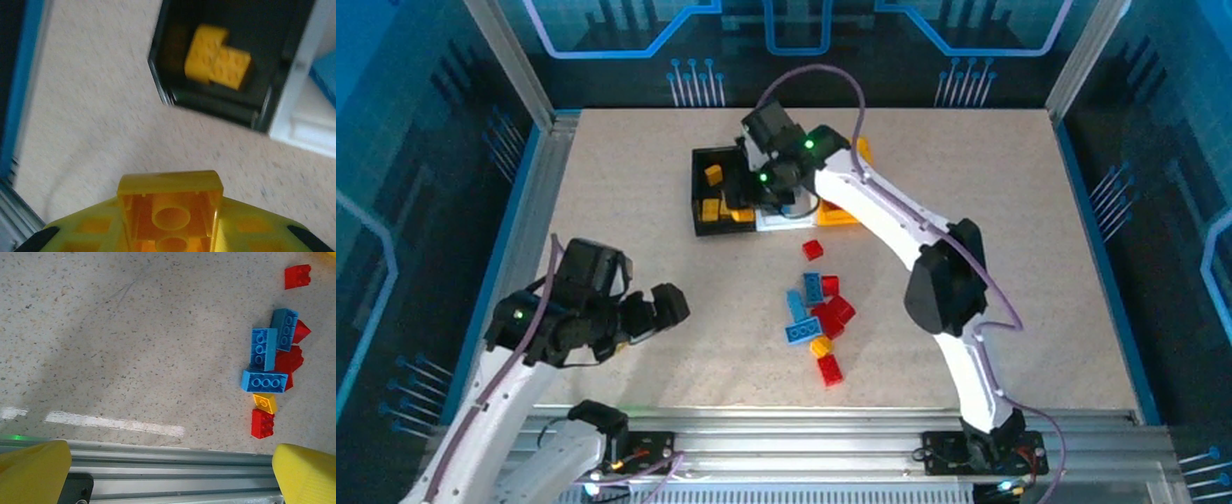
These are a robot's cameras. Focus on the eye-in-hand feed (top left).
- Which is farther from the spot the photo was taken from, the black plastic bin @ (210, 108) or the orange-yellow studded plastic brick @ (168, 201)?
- the black plastic bin
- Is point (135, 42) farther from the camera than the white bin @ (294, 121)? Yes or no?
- yes
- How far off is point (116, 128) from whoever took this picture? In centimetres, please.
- 32 centimetres
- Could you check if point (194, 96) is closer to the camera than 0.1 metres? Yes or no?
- no
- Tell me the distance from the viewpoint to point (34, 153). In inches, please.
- 17 inches
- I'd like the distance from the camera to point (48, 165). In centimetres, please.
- 41 centimetres
